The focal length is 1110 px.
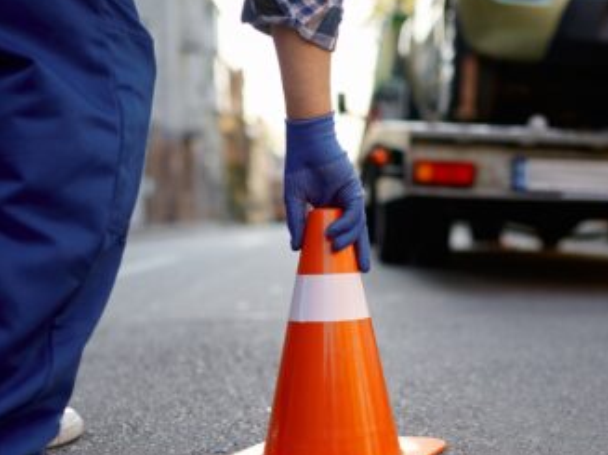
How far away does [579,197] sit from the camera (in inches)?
203

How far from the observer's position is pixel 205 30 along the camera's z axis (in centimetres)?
5588

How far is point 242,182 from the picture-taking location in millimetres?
71071

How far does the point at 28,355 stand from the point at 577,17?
430 centimetres

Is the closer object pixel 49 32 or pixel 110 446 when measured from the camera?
pixel 49 32

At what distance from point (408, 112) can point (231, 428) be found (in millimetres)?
6708

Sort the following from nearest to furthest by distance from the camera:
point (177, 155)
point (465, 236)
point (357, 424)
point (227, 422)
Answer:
point (357, 424), point (227, 422), point (465, 236), point (177, 155)

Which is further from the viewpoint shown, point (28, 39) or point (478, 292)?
point (478, 292)

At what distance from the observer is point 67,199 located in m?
1.59

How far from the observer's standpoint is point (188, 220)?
160 ft

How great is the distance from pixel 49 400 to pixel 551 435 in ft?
3.65

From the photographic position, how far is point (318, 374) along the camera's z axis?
2085 millimetres

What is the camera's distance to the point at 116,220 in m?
1.68

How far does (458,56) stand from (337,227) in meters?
4.25

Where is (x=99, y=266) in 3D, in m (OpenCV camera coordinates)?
(-0.30, 0.06, 1.69)

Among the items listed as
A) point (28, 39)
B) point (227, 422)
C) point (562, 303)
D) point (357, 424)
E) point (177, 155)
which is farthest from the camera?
point (177, 155)

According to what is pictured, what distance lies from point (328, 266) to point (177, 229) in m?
30.8

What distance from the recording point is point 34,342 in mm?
1593

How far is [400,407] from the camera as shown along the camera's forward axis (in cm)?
270

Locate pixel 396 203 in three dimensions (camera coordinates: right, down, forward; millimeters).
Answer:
(584, -152, 6931)

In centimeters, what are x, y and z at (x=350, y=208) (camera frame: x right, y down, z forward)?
(8, -3, 200)

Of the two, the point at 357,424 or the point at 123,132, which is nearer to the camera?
the point at 123,132

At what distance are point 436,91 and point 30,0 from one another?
18.3ft
